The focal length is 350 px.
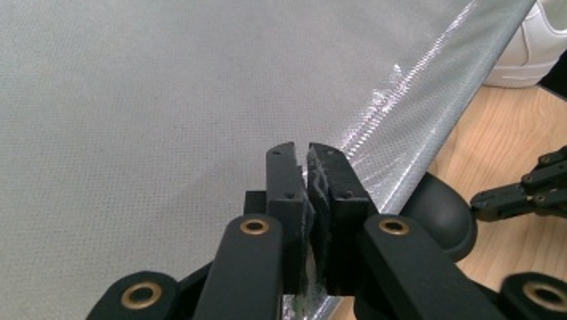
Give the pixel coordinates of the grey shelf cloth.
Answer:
(128,97)

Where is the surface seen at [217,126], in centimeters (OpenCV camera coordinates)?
(-3.1, -1.5, 15.9)

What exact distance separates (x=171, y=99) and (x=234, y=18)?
0.06m

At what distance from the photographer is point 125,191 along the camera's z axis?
0.14 m

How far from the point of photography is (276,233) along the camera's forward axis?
0.235 feet

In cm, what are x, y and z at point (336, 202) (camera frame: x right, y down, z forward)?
(1.2, 1.0, 7.8)

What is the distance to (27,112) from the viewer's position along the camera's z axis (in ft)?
0.48

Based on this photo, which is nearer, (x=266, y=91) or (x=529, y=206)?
(x=266, y=91)

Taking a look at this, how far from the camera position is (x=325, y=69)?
178 mm

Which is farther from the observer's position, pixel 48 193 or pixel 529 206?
pixel 529 206

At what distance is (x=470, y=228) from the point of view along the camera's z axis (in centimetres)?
29.6

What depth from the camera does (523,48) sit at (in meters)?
0.40

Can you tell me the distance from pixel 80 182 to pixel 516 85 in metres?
0.51

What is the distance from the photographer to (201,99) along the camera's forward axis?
0.535 ft

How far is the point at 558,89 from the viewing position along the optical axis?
529mm

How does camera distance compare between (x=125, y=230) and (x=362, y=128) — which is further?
(x=362, y=128)

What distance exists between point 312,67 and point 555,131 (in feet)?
1.32

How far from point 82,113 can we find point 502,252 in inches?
14.28
